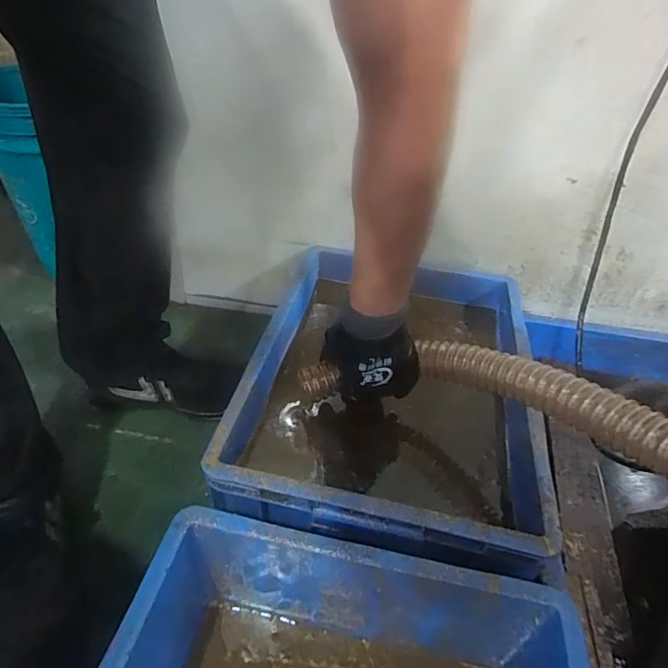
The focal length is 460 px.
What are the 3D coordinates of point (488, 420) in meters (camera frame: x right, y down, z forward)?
(0.241, 0.134, 0.736)

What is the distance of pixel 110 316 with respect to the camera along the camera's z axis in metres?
0.57

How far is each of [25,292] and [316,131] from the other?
0.74 meters

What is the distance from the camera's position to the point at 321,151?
75.0 centimetres

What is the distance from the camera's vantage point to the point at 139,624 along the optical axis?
37.1cm

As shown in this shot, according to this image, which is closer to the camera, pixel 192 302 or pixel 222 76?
pixel 222 76

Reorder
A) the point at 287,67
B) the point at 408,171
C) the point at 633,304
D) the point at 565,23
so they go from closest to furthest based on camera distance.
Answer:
the point at 408,171, the point at 565,23, the point at 287,67, the point at 633,304

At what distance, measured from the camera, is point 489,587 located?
0.41 metres

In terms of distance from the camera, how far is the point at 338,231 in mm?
799

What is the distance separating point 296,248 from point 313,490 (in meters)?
0.48

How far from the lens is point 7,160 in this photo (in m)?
0.79

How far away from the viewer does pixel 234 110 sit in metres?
0.73

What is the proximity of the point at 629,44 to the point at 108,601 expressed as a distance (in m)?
0.91

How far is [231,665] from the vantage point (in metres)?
0.49

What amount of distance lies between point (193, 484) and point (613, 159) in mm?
746

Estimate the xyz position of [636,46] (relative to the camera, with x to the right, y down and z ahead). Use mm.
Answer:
(371, -354, 569)

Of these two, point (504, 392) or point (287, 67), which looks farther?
point (287, 67)

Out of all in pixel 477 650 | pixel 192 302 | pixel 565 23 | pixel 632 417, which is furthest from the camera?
pixel 192 302

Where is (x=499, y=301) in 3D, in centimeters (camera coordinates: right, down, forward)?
(27.3, -5.4, 77.2)

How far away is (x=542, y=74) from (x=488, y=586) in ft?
2.05

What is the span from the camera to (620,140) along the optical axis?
63.5 centimetres

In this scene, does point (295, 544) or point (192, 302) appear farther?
point (192, 302)

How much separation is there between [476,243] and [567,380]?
0.37 meters
